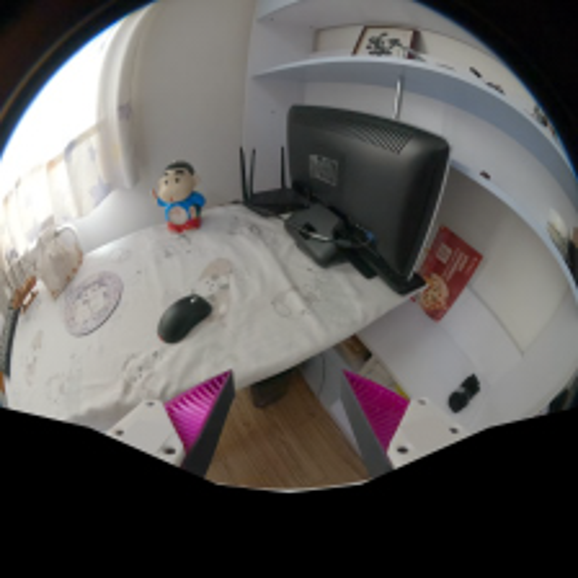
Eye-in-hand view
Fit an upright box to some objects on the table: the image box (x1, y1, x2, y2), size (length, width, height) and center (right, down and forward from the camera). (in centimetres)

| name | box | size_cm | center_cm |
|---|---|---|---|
| black computer mouse | [157, 294, 212, 343] | [11.7, 6.2, 2.8] | [-21.1, 6.0, 41.2] |

